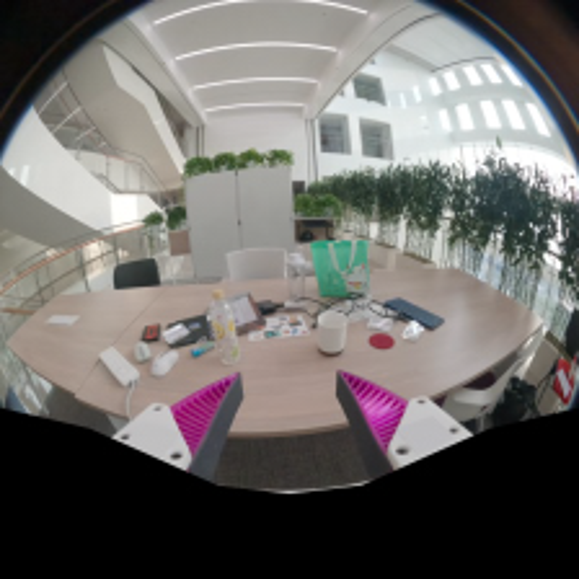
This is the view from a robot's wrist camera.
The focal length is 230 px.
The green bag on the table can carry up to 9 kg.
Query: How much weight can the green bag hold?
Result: Up to 9 kg
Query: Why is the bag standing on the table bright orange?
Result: It's actually green, not orange.
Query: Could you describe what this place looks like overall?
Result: A wooden table cluttered with small items, cables and a bag stands in a bright, modern white interior. Leafy green plants line the right side and top the cabinets behind the table, and a curved balcony rises on the left. Two gripper fingers with pink ribbed insides reach in from the bottom.
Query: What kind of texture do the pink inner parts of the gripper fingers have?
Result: Ribbed, with parallel ridges
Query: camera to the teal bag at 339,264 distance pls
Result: That's 38.7 in.
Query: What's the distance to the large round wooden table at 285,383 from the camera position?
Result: It's roughly 21.5 in from the lens.
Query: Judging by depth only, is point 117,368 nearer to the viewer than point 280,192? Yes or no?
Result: Yes.
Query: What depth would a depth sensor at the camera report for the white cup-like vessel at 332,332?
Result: About 24.1 in from the camera.
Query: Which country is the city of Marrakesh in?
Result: Morocco
